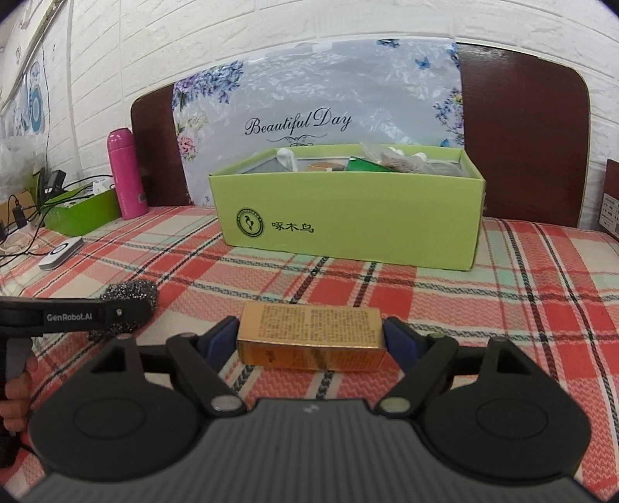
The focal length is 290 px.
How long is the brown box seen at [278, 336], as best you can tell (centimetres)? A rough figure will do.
7
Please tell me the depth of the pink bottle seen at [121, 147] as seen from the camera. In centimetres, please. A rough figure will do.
48
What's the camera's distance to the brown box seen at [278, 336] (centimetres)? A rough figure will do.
13
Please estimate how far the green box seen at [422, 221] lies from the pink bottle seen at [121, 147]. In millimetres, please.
580
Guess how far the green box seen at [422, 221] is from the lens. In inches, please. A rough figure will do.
9
